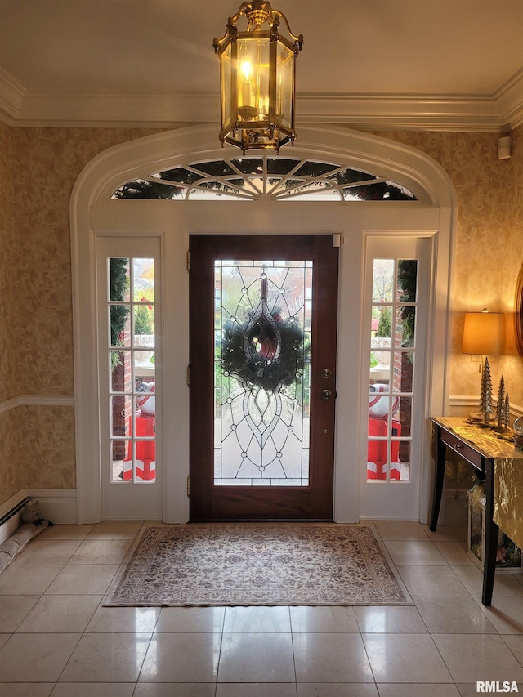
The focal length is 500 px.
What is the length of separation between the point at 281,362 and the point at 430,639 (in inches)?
75.1

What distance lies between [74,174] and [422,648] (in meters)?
3.51

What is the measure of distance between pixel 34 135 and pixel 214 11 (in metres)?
1.68

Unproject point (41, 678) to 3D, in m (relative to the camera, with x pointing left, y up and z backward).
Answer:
(0.94, -1.41, -2.12)

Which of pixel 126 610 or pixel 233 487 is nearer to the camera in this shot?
pixel 126 610

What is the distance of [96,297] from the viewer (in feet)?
11.6

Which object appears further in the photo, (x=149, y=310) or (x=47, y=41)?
(x=149, y=310)

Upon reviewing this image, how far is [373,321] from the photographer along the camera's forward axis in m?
3.63

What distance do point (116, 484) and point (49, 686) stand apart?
64.4 inches

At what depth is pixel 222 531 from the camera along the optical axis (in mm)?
3512

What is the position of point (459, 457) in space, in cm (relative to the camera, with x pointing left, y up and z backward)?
(-139, -76, -350)

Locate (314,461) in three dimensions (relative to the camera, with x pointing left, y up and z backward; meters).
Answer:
(-0.39, -0.83, -3.65)

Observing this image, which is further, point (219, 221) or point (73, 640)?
point (219, 221)

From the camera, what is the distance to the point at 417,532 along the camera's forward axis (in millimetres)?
3529

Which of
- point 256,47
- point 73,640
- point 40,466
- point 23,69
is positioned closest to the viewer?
point 256,47

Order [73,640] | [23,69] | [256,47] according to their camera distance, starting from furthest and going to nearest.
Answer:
[23,69]
[73,640]
[256,47]

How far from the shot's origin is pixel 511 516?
2596mm

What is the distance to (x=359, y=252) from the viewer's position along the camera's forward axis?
139 inches

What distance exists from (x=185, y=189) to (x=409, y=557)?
2894mm

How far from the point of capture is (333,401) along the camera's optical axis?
3631 millimetres

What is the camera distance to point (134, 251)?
354 cm

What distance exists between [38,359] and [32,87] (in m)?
1.83

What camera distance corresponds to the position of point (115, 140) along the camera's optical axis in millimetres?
3461
